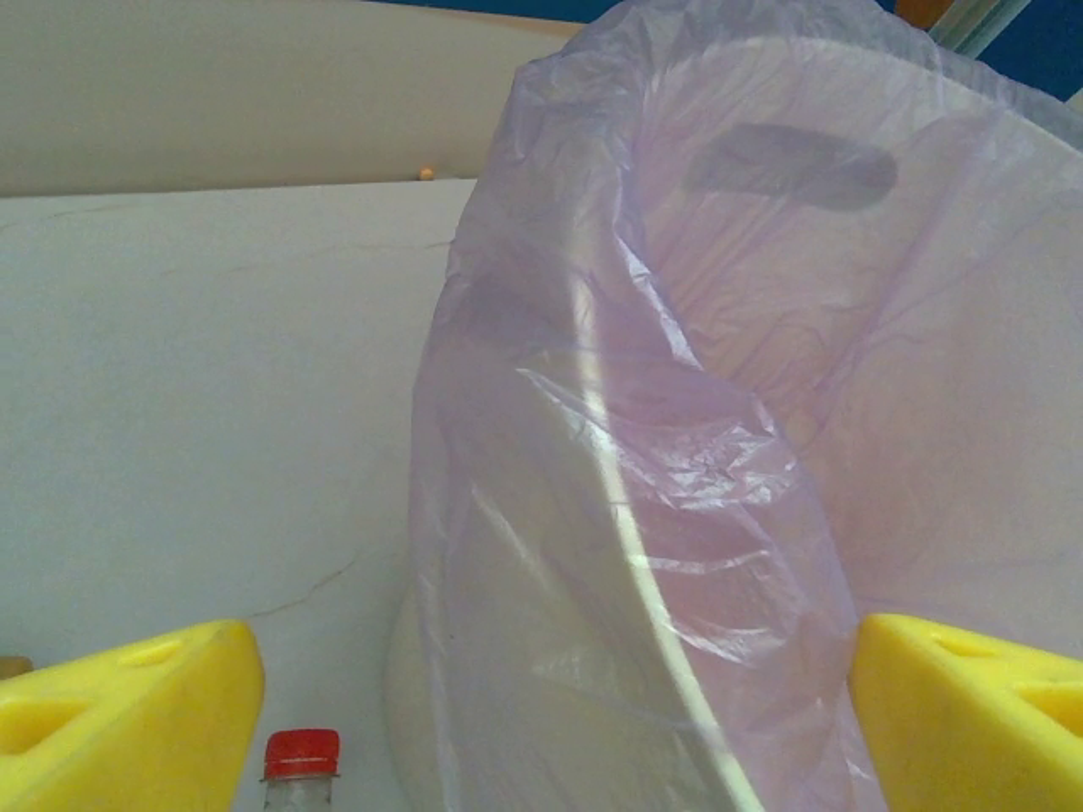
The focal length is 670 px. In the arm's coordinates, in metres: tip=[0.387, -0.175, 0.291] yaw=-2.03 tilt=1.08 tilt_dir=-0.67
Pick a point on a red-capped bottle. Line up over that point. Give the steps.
Red-capped bottle: pixel (302, 757)
Spot straight below the gripper: (553, 652)
Offset right in the picture ≈ -0.022 m
Offset up in the picture ≈ 0.009 m (measured in the arm's xy plane; from this camera angle, the point appears below the landing spot)
Picture right, in the arm's axes = (cos(yaw), sin(yaw)) = (cos(-2.03), sin(-2.03)) = (-0.443, -0.896)
Picture up, in the arm's axes = (-sin(yaw), cos(yaw)) = (0.896, -0.443)
Move = offset right × picture right + offset up × picture up = -0.022 × (-0.443, -0.896) + 0.009 × (0.896, -0.443) = (0.018, 0.016) m
Target = tip + move = (0.387, -0.175) + (0.018, 0.016) = (0.405, -0.159) m
Distance to move = √(0.018² + 0.016²) = 0.024 m
Lined up already (within 0.02 m)? 0.024 ≥ 0.02, so no
